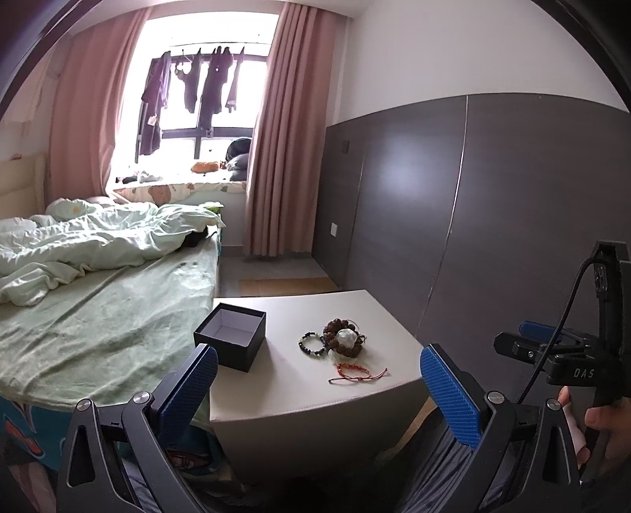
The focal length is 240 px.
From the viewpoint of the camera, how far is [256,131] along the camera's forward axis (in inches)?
61.55

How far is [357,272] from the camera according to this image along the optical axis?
1468mm

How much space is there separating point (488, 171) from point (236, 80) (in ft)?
7.47

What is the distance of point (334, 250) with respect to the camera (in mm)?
1766

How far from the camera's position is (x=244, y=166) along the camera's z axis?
5.860 feet

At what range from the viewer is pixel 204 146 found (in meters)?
2.31

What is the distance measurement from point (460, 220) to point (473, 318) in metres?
0.34

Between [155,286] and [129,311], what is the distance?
0.14 m

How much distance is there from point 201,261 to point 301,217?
4.147ft

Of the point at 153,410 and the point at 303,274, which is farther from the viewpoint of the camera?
the point at 303,274

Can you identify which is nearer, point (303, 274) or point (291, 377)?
point (291, 377)

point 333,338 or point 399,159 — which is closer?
point 333,338

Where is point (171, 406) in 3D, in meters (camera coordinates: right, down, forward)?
(-0.054, 0.049, 0.068)

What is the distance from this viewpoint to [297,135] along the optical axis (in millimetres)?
1677

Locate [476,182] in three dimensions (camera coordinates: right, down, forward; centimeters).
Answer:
(53.9, -31.1, 64.7)

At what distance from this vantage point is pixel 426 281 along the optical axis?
3.023 feet

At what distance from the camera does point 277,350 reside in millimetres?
451
